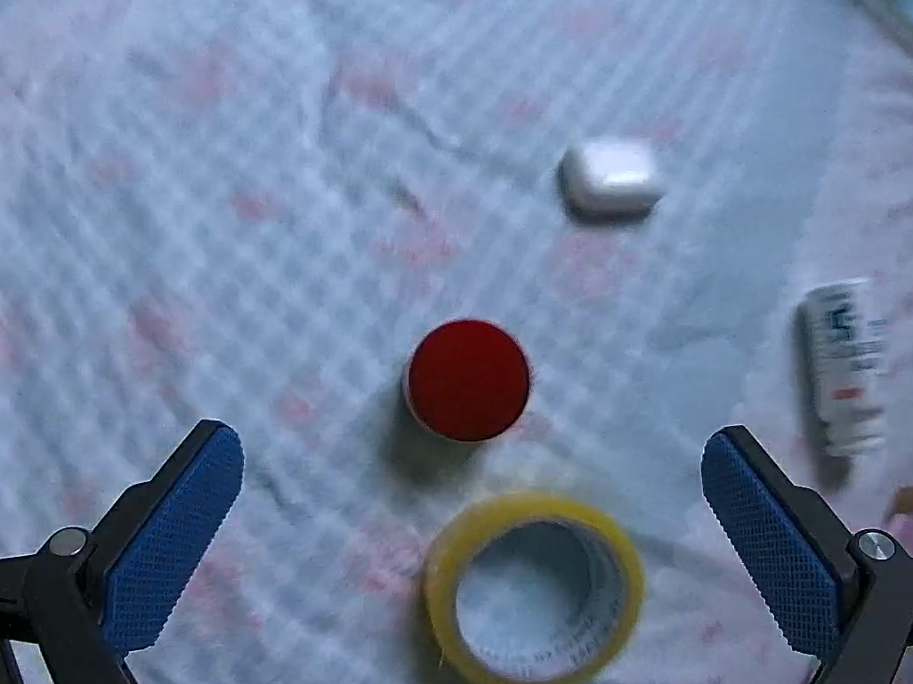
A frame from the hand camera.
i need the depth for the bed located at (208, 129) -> 27.5 cm
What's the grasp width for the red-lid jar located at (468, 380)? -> 5.2 cm
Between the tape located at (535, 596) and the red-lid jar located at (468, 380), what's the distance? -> 11.5 cm
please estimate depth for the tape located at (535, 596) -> 23.1 cm
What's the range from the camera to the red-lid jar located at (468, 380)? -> 22.5 cm
